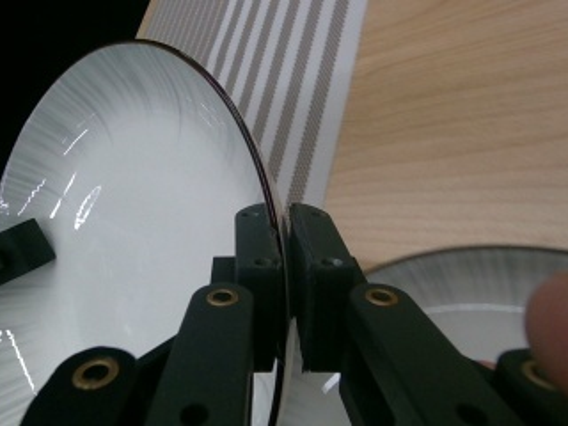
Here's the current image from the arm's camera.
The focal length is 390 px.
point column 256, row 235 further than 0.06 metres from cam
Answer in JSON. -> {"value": true}
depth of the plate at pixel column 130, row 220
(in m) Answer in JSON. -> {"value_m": 0.169}
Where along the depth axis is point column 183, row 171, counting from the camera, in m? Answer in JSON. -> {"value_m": 0.152}
